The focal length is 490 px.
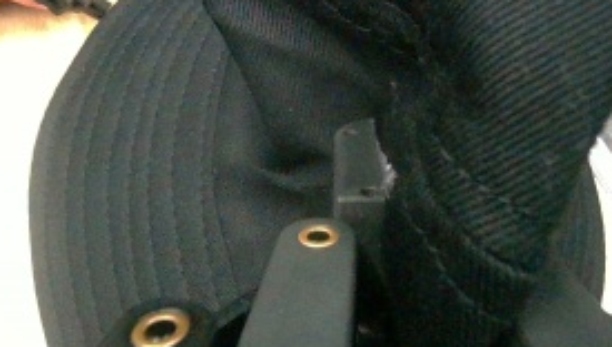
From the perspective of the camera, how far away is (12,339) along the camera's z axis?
385 millimetres

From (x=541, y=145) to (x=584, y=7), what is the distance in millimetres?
15

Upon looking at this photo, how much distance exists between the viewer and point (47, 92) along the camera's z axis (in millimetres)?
473

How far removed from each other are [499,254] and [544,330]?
12mm

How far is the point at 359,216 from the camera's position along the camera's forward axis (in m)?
0.085

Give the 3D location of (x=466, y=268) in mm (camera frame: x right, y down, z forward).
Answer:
(19, 11, 58)

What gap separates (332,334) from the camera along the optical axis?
0.058 meters

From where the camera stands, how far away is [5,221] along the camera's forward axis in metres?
0.419

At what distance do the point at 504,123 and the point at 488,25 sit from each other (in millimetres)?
11

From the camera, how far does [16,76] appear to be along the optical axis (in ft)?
1.555

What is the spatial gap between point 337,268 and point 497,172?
27mm

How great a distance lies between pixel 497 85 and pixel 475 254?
2.0 centimetres

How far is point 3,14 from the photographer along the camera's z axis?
501 millimetres

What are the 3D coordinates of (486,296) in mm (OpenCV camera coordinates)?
(22, 15, 58)

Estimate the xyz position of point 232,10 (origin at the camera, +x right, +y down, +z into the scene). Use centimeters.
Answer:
(-1.7, -3.7, 10.9)

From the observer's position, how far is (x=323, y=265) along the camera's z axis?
0.070m

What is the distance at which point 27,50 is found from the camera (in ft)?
1.601
